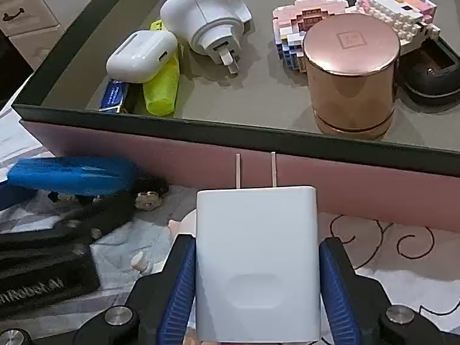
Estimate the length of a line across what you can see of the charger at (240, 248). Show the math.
Actual span: about 3.7 cm
Edge pixels: (197, 249), (317, 247)
Span in pixels = sqrt((317 - 197)^2 + (249 - 247)^2) = 120 px
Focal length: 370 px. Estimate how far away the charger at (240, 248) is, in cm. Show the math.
Depth = focal length * actual span / span in pixels = 370 * 3.7 / 120 = 11.4 cm
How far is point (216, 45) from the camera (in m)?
0.229
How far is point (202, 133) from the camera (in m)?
0.153
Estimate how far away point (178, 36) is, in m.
0.236
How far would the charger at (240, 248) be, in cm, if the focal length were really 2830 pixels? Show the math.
Depth = focal length * actual span / span in pixels = 2830 * 3.7 / 120 = 87.3 cm
